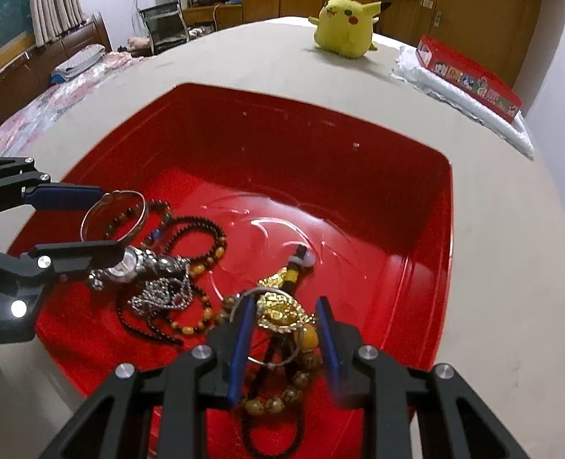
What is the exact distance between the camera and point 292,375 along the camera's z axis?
0.127 metres

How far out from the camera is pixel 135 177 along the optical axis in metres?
0.208

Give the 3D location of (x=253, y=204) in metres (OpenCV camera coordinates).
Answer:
(-0.024, -0.021, 0.210)

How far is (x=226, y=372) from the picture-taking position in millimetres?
73

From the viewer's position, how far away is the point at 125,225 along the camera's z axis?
196 mm

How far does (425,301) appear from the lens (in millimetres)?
118

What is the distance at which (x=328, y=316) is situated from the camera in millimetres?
103

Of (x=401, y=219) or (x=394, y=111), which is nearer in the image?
(x=401, y=219)

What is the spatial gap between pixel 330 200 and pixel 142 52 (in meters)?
2.667

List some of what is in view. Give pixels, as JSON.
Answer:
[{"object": "yellow plush toy", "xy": [345, 22]}, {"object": "dark cord", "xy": [272, 454]}, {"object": "silver ball chain", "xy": [158, 298]}]

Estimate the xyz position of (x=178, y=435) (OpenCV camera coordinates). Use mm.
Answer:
(-25, 49, 43)

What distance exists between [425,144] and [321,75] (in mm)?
299

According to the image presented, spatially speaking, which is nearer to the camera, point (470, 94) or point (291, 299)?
point (291, 299)

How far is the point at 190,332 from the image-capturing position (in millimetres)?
147

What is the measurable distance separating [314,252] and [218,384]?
13.0 centimetres

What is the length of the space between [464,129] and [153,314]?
0.485 meters

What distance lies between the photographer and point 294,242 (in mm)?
190

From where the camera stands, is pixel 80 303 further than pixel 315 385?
Yes
